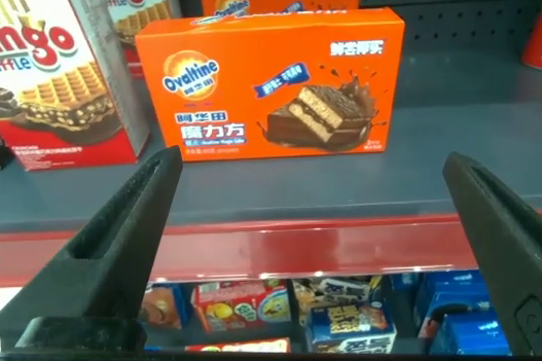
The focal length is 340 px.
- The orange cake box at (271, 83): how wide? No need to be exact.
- 0.10 m.
